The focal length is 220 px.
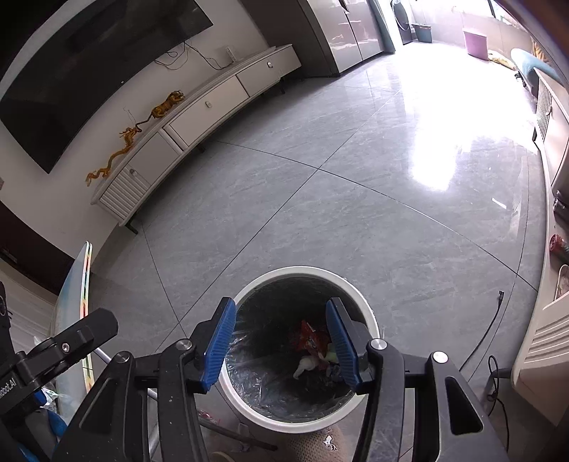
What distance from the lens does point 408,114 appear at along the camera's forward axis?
0.789 metres

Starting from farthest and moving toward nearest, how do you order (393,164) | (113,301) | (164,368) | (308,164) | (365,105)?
(113,301) > (365,105) > (308,164) > (393,164) > (164,368)

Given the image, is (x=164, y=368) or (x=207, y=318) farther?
(x=207, y=318)

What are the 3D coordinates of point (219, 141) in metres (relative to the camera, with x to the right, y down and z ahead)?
(-0.430, -0.736, 1.355)

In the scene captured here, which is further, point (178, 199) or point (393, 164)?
point (178, 199)

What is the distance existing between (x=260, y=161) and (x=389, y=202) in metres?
0.654

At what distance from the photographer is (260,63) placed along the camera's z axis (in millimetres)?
1149

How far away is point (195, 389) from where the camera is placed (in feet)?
0.206

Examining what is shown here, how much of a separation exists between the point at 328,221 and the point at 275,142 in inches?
24.44

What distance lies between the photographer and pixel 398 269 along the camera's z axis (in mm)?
515

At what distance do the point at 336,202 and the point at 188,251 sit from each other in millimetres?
643

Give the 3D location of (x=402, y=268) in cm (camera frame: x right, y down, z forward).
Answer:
(32.0, 5.5, 51.2)

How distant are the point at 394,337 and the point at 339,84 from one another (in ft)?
5.181

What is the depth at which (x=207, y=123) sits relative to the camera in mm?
1212

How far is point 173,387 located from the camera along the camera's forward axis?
5.4 centimetres

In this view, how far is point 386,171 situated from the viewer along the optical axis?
685 millimetres

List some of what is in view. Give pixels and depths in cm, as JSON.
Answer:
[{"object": "trash", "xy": [313, 343], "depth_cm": 40.6}, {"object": "white bin", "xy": [370, 318], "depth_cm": 25.5}, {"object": "TV cabinet", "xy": [213, 96], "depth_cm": 112.2}]

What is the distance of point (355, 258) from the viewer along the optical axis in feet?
1.911
